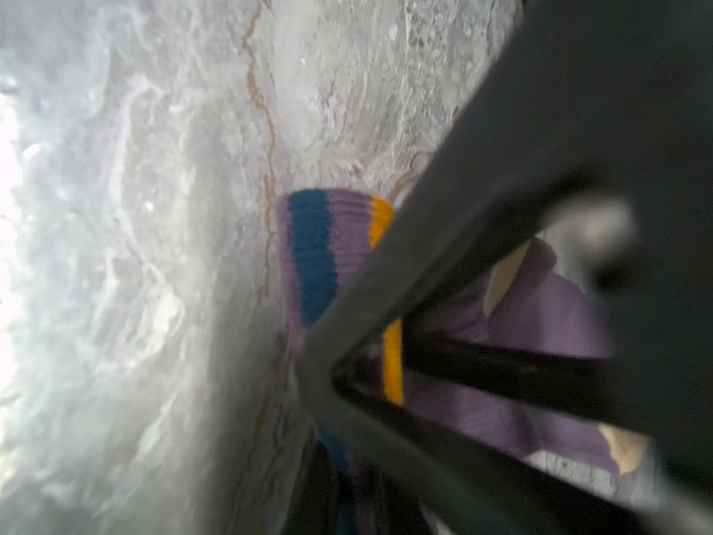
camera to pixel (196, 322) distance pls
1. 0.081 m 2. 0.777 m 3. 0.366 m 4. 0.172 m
1
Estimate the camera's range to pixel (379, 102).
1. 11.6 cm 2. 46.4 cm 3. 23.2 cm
1
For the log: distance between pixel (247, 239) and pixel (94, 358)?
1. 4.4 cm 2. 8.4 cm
1
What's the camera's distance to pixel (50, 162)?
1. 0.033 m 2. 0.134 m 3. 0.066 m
3
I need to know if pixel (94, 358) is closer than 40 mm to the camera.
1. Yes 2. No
2
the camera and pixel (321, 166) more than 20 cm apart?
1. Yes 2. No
2
